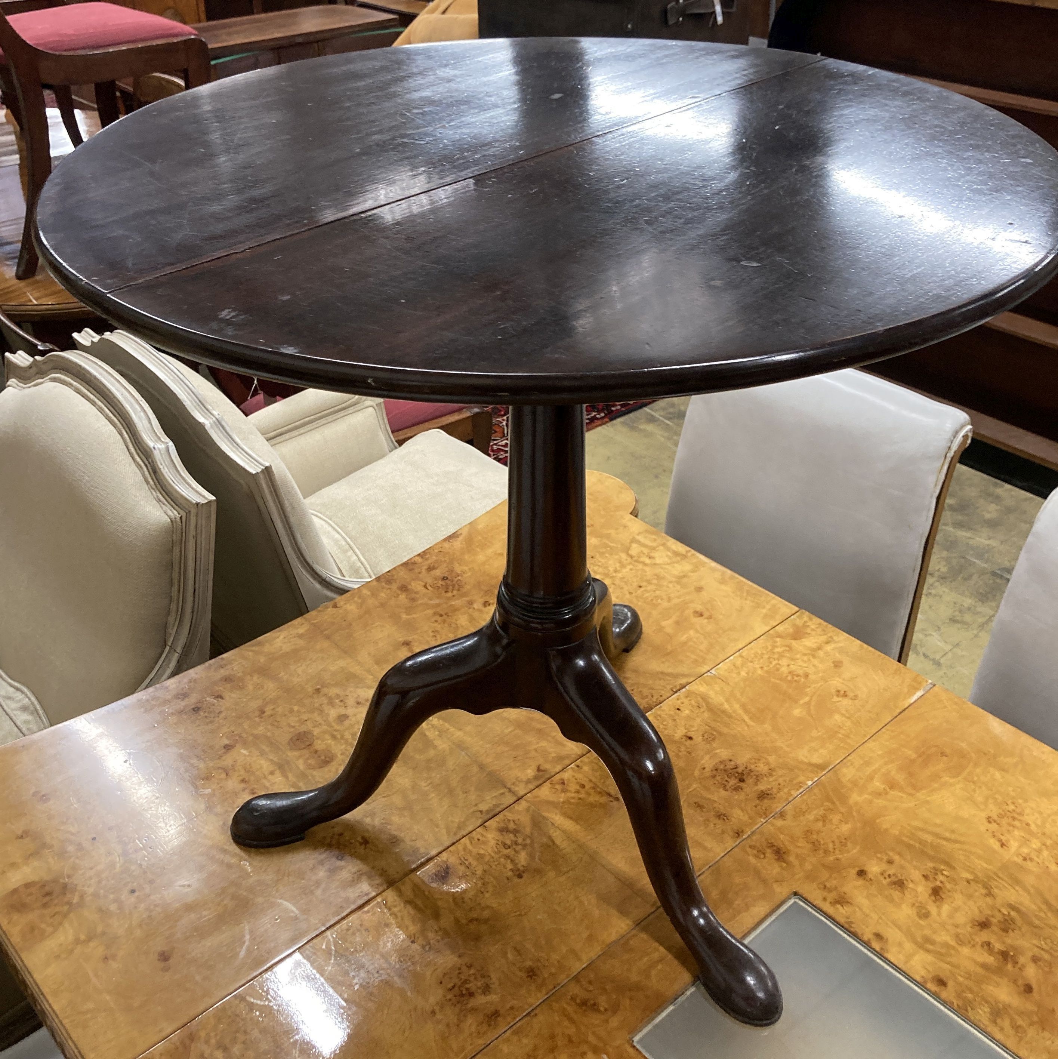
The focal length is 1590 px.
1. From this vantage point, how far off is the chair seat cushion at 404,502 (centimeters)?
about 304.5 centimeters
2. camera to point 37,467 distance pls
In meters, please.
about 2.537 meters
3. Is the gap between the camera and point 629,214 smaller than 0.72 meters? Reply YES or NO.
NO
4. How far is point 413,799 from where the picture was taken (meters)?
about 2.096 meters
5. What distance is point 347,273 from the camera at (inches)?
about 65.1 inches
